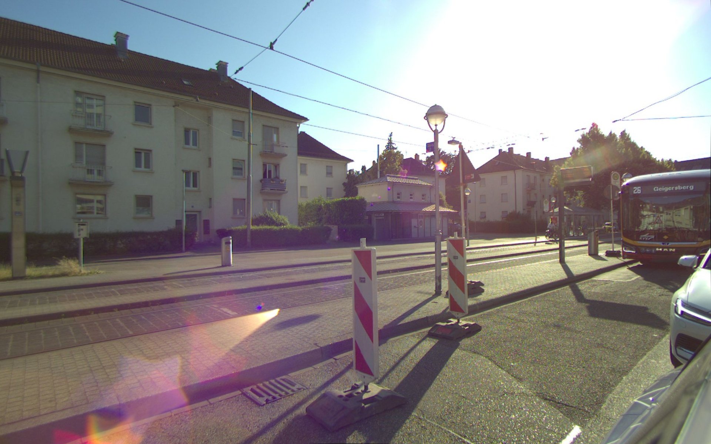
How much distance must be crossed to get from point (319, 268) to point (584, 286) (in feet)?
26.1

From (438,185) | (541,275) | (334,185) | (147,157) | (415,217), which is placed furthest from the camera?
(334,185)

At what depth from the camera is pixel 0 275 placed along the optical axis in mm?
10881

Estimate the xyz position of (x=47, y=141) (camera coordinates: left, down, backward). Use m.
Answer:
(16.91, -4.09, -20.49)

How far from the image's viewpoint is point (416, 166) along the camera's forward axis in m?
76.0

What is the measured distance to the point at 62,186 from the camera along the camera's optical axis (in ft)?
68.5

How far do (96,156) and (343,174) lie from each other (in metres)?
33.1

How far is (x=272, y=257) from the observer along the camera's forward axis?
17.3 m

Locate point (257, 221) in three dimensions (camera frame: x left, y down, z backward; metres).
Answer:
(6.57, 0.28, -25.81)

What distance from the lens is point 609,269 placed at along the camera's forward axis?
11448 mm

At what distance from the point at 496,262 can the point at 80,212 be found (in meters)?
26.4

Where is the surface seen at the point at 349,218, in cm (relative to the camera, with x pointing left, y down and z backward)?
(15, 10, -3148)

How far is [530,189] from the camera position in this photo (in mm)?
61617

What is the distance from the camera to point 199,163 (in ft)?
87.0

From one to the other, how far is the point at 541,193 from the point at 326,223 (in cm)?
4742

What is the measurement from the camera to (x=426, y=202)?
38424mm

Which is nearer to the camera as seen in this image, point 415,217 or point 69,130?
point 69,130

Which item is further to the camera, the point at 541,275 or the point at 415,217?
the point at 415,217

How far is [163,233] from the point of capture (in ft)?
67.5

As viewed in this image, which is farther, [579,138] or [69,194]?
[579,138]

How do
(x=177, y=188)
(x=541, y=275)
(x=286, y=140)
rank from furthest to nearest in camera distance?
(x=286, y=140) → (x=177, y=188) → (x=541, y=275)

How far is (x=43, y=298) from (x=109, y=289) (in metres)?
1.36

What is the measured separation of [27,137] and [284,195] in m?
16.1
